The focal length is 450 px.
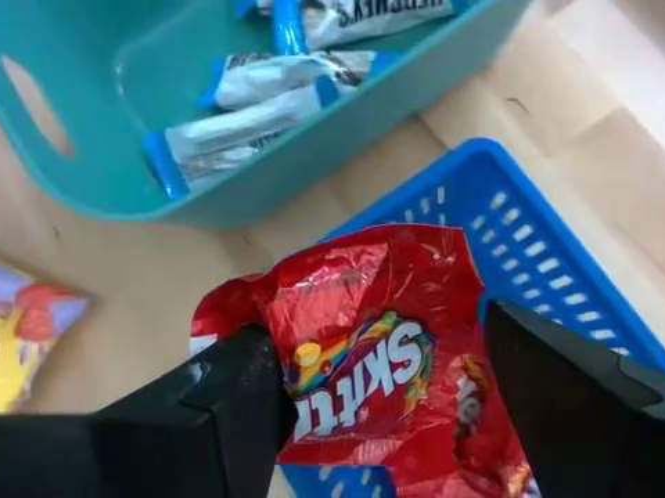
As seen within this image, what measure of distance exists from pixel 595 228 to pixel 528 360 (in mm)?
130

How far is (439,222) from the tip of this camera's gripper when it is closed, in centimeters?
8.5

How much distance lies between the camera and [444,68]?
0.162 meters

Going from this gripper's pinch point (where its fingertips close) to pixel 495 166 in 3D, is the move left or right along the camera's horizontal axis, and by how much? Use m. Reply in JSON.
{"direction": "right", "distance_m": 0.035}

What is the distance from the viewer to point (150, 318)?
0.210 meters

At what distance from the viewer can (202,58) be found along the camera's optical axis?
0.226 meters

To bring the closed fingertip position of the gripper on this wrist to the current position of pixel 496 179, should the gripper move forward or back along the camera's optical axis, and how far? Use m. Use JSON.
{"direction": "forward", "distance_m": 0.039}

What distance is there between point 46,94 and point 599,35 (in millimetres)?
237

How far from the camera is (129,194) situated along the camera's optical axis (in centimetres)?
17.3

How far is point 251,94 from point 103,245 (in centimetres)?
10.0

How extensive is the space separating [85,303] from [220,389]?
17.2 centimetres

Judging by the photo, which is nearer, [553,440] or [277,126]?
[553,440]

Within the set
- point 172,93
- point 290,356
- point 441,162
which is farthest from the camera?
point 172,93

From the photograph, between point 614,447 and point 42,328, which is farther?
point 42,328

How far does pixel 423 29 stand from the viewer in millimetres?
209

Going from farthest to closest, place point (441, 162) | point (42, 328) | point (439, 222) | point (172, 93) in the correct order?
1. point (172, 93)
2. point (42, 328)
3. point (439, 222)
4. point (441, 162)

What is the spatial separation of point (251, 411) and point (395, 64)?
0.336ft

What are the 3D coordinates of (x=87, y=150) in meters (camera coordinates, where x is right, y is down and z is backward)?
(-0.092, -0.037, -0.176)

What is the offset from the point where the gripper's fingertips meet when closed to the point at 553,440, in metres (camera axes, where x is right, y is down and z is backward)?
(0.021, 0.015, 0.032)

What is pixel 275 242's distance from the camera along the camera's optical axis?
0.680 ft

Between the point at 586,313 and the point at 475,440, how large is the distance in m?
0.060

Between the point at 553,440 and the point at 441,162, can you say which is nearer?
the point at 553,440

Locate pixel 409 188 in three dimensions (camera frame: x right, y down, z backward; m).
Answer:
(0.025, -0.020, -0.146)

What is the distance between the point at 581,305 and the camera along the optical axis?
0.470 ft

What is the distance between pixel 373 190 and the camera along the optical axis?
0.671 feet

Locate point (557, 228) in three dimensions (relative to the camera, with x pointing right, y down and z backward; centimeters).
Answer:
(6.9, -0.6, -13.4)

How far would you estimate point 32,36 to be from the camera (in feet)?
0.606
